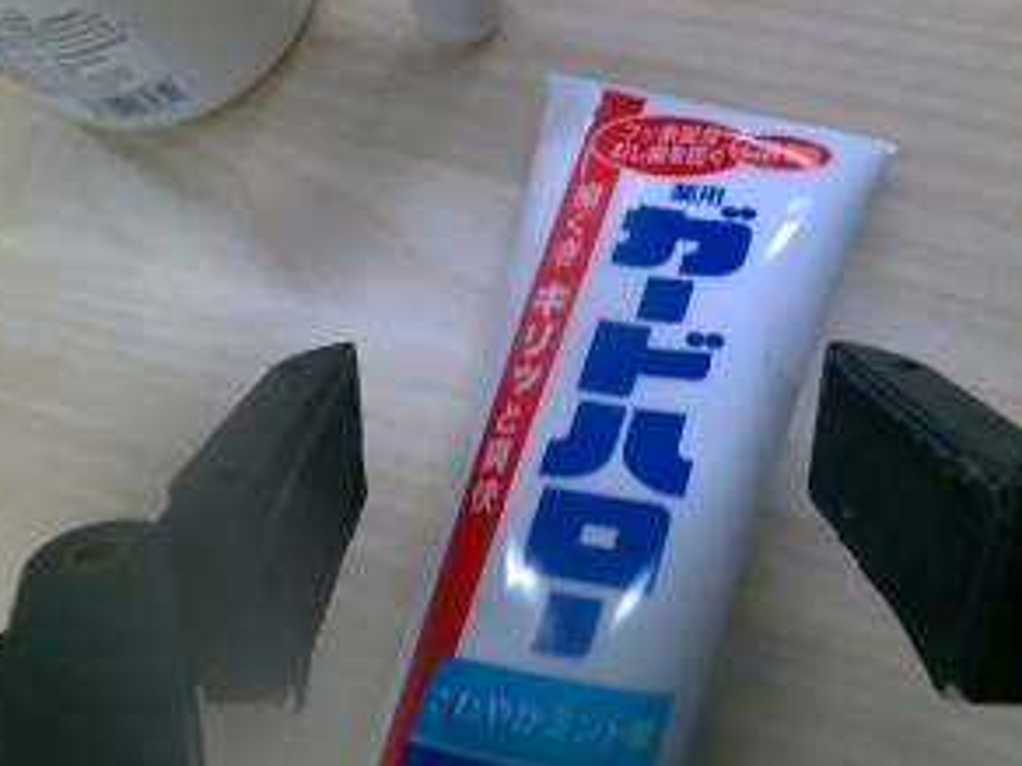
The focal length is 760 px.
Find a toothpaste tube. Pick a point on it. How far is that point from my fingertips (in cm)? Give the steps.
Where the fingertips would meet: at (580, 393), depth: about 11.2 cm
Toothpaste tube: at (694, 201), depth: about 12.4 cm
Forward = object depth - fingertip depth = 12.4 - 11.2 = 1.2 cm
Right of the fingertips: about 2.0 cm
Down from the fingertips: about -3.1 cm
Total distance = sqrt(forward^2 + right^2 + down^2) = sqrt(1.2^2 + 2.0^2 + (-3.1)^2) = 3.9 cm
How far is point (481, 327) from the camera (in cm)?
14.3
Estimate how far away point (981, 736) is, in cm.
12.1
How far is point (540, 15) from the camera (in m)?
0.15
